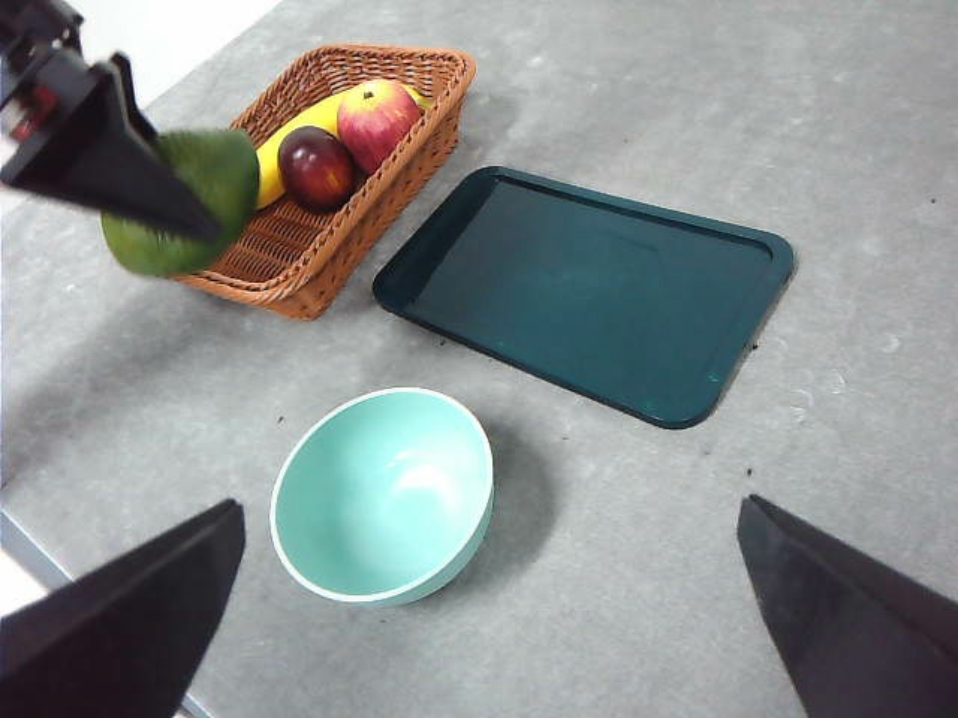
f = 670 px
Question: Where does the bowl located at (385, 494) sit, left or right, with respect to the gripper?
Answer: Left

Question: I need to line up with the avocado. How far sideways? Roughly is fine.
Answer: 0.13 m to the left

Question: Where along the depth axis is the avocado, counting from the camera? Roughly is fine.
Answer: 0.34 m

